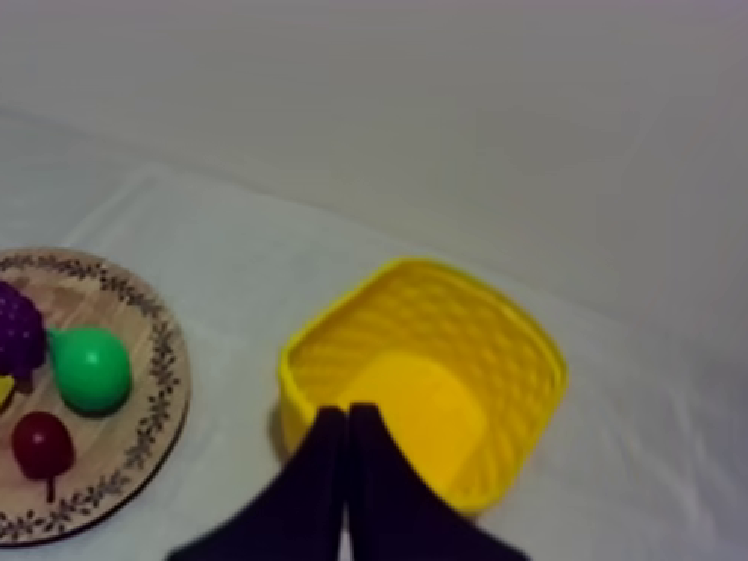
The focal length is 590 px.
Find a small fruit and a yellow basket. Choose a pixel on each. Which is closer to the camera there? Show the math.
Small fruit: at (40, 438), depth ≈ 35.3 cm
Yellow basket: at (422, 329), depth ≈ 53.6 cm
Comparison: 35.3 < 53.6
Closer to the camera: small fruit
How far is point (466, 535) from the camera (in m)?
0.072
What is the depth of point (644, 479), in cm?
51.3
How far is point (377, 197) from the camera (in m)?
0.659
